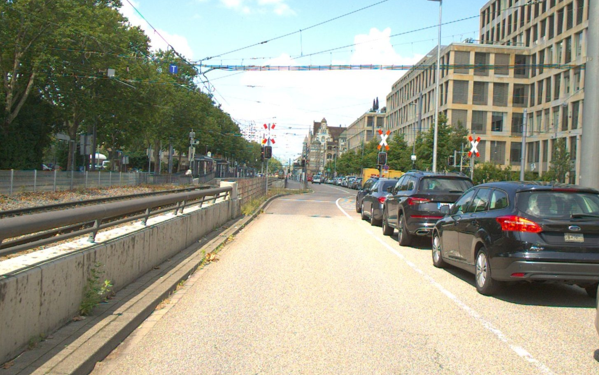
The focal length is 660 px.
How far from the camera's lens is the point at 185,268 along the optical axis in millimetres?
9845

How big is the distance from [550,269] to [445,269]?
301 cm

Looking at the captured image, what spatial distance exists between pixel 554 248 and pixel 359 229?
11.1 metres

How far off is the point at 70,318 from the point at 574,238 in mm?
5836

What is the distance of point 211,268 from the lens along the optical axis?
1049 cm

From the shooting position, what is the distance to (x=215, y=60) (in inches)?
1290

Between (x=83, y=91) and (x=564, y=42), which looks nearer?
(x=83, y=91)

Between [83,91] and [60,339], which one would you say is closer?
[60,339]

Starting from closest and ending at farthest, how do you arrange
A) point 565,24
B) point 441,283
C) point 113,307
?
point 113,307 → point 441,283 → point 565,24

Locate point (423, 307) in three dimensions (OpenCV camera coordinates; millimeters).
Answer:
(1441, 1319, 7717)

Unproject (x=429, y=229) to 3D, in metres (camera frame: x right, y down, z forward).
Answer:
(2.79, 0.86, 14.28)

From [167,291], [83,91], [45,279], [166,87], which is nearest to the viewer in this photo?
[45,279]

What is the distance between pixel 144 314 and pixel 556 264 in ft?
15.8

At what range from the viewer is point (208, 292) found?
27.5 ft

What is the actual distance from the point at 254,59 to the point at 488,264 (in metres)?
25.4

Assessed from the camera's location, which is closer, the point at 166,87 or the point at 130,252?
the point at 130,252

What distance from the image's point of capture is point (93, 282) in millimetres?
6530

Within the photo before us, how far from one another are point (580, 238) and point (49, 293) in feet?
20.0

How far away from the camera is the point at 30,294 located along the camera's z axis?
5.02 m

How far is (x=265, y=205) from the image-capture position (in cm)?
3120

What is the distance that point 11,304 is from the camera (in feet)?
15.4

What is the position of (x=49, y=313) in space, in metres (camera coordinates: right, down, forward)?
(-2.05, 0.98, 5.49)

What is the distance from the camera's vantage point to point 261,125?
1697 inches
